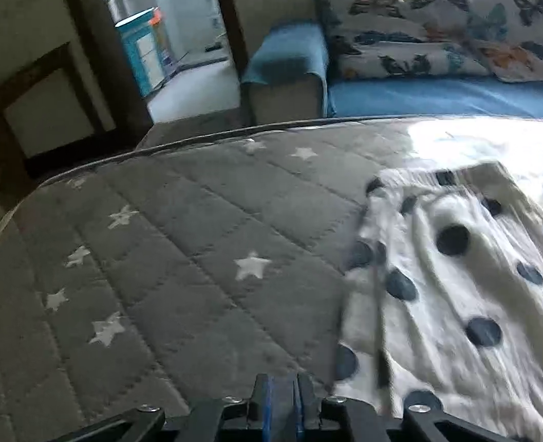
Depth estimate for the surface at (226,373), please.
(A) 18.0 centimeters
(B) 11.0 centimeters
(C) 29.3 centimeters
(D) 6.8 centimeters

(A) 18.0 centimeters

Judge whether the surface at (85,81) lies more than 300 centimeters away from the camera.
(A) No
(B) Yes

(A) No

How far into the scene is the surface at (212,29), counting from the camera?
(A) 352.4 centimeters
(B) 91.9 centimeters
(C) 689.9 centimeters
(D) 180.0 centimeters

(A) 352.4 centimeters

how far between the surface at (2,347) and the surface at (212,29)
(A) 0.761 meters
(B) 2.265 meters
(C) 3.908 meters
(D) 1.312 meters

(C) 3.908 meters

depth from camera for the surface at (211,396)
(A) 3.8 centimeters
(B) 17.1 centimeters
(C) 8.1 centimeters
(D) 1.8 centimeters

(B) 17.1 centimeters

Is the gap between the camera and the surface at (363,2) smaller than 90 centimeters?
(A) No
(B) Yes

(A) No

